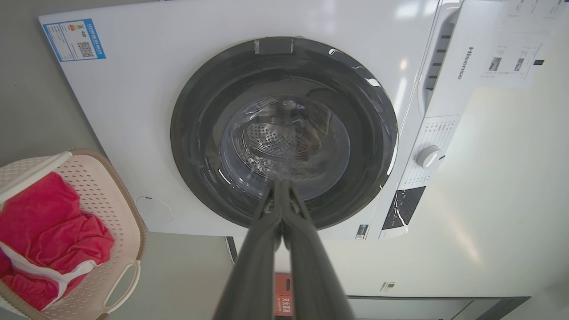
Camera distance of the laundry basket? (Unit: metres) It's 0.446 m away.
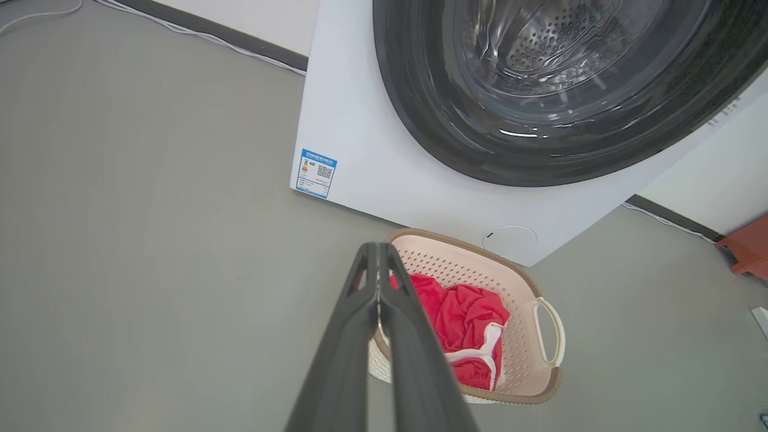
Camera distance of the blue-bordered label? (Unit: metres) It's 0.666 m away.
